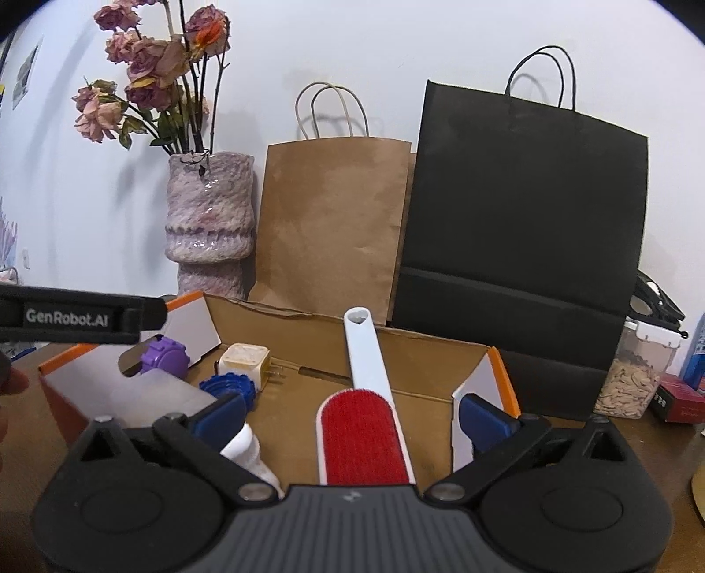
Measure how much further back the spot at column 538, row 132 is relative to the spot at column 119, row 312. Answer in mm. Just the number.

140

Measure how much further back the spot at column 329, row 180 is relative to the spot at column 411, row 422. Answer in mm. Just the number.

76

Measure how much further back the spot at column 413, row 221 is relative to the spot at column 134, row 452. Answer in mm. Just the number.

247

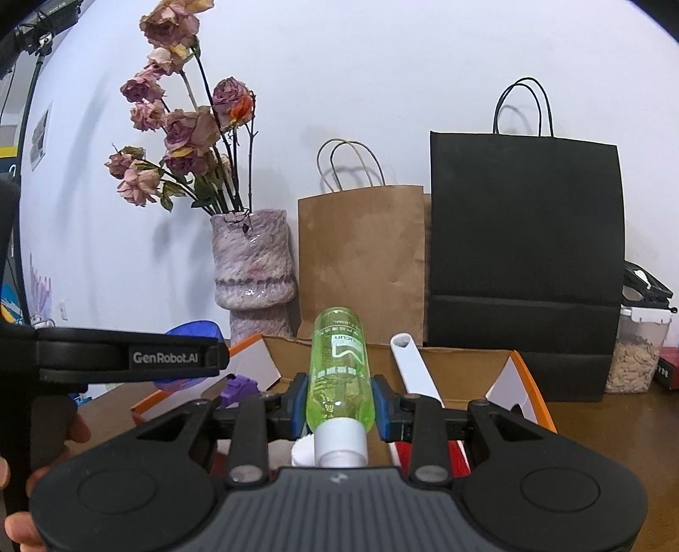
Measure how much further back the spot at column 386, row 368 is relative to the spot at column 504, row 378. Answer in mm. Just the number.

62

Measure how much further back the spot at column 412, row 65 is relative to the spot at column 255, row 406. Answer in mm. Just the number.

303

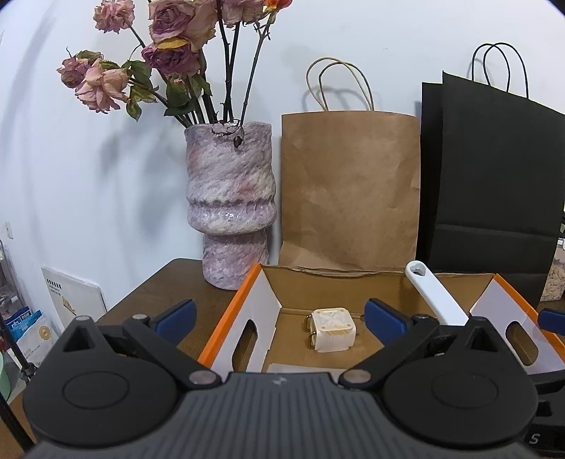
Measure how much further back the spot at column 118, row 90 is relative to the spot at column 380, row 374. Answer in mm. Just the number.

186

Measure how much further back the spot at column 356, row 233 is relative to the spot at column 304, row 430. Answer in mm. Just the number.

317

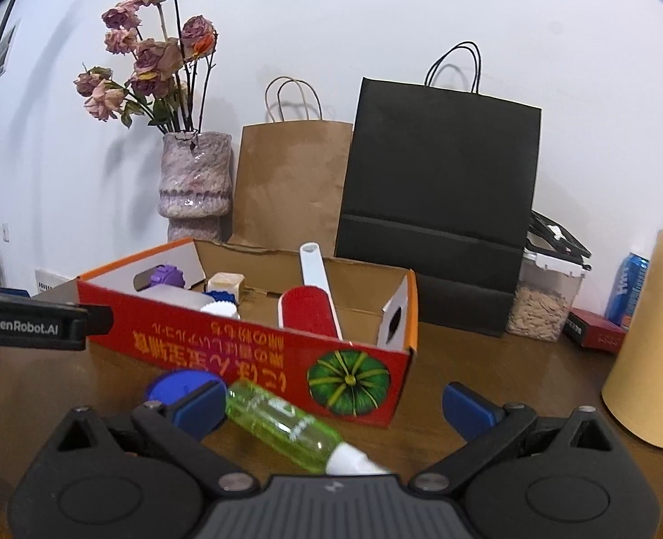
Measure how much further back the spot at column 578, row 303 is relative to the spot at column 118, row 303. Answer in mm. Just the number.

230

